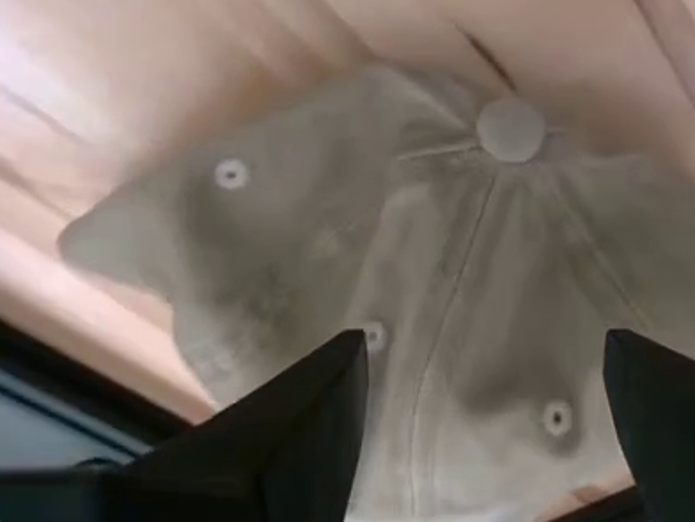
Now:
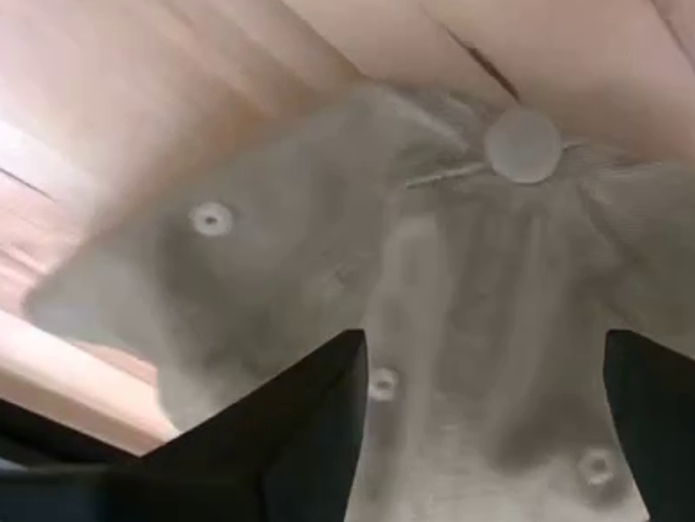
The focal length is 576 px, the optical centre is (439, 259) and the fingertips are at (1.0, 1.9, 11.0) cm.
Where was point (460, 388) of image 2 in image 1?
[439, 340]
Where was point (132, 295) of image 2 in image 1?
[157, 240]
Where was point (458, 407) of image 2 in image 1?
[436, 356]
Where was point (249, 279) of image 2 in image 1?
[260, 231]
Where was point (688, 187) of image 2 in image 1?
[657, 177]
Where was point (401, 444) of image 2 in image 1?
[385, 388]
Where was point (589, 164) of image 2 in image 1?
[569, 150]
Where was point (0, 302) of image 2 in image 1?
[36, 242]
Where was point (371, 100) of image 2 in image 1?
[381, 79]
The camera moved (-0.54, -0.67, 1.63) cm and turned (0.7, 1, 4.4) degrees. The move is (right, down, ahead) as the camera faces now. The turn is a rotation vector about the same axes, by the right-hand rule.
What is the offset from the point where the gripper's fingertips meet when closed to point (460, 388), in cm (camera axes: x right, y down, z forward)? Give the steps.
In image 1: (439, 340)
Lens distortion: small
Corrected for the turn = (439, 340) rotated by (-0.7, -1, -4.4) degrees = (435, 347)
Disparity in y = 347 - 388 = -41 px
Pixels from centre = 347 - 259 = 88 px
Depth = (focal length * move down - pixels from centre * move ahead) / disparity = (576 * (-0.67) - 88 * 1.63) / (-41) = (-385.92 - 143.44) / (-41) = -529.36 / (-41) = 12.9 cm
Right of the camera = (x - centre x) * depth / focal length = (460 - 439) * 12.9 / 576 = 0.5 cm
Down from the camera = (y - centre y) * depth / focal length = (388 - 259) * 12.9 / 576 = 2.9 cm
From the fingertips = (right, down, depth) - fingertips = (0.5, 2.9, 12.9) - (1.0, 1.9, 11.0) = (-0.5, 1.0, 1.9) cm
Between the fingers? maybe
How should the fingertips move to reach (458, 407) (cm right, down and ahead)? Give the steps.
In image 1: (436, 356)
Lens distortion: small
Corrected for the turn = (436, 356) rotated by (-0.7, -1, -4.4) degrees = (434, 364)
Disparity in y = 364 - 407 = -43 px
Pixels from centre = 364 - 259 = 105 px
Depth = (focal length * move down - pixels from centre * move ahead) / disparity = (576 * (-0.67) - 105 * 1.63) / (-43) = (-385.92 - 171.15) / (-43) = -557.07 / (-43) = 13.0 cm
Right of the camera = (x - centre x) * depth / focal length = (458 - 439) * 13.0 / 576 = 0.4 cm
Down from the camera = (y - centre y) * depth / focal length = (407 - 259) * 13.0 / 576 = 3.3 cm
From the fingertips = (right, down, depth) - fingertips = (0.4, 3.3, 13.0) - (1.0, 1.9, 11.0) = (-0.6, 1.4, 2.0) cm
Between the fingers? no
